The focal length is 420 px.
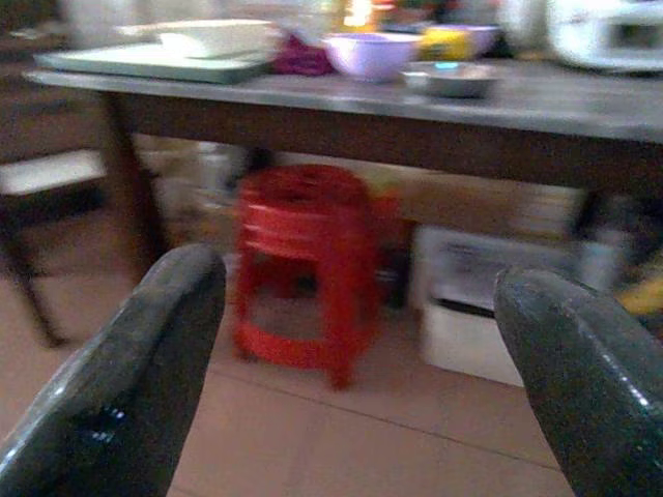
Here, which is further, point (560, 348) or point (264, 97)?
point (264, 97)

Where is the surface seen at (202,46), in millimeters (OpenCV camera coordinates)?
(-220, -331, 691)

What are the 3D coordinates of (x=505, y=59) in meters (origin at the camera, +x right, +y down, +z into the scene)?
(0.371, -0.406, 0.907)

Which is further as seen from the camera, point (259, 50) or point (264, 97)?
point (259, 50)

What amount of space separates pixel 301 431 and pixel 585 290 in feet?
3.11

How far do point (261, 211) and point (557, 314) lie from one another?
32.12 inches

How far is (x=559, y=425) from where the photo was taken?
0.07m

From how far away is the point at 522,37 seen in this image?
0.98 metres

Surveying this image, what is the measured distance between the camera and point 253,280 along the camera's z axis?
97.9 cm

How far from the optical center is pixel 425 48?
0.81 m

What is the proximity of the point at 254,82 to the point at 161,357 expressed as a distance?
25.90 inches

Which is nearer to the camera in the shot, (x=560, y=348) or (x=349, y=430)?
(x=560, y=348)

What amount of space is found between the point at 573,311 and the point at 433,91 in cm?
55.7

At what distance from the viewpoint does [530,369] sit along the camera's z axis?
3.29 inches

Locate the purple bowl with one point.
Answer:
[373,55]

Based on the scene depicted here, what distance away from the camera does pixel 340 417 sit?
0.96 meters

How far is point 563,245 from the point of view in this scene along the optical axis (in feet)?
3.52

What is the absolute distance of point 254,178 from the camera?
95.4 centimetres
